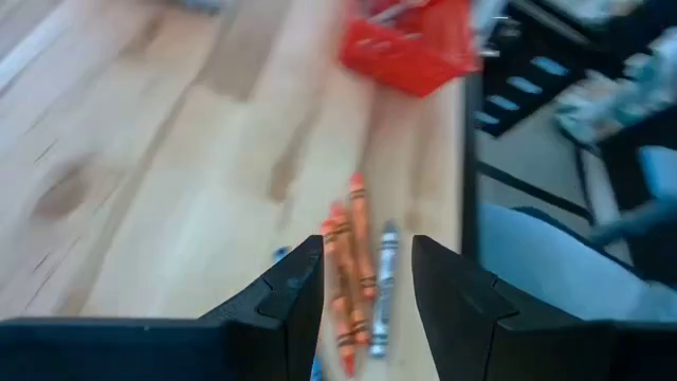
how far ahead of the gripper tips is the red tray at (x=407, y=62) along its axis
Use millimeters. 197 mm
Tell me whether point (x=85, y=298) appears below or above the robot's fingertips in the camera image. below
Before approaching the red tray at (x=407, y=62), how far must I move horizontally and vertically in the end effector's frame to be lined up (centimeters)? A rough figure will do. right 4 cm and up 6 cm
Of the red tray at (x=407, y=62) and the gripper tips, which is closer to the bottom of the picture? the gripper tips
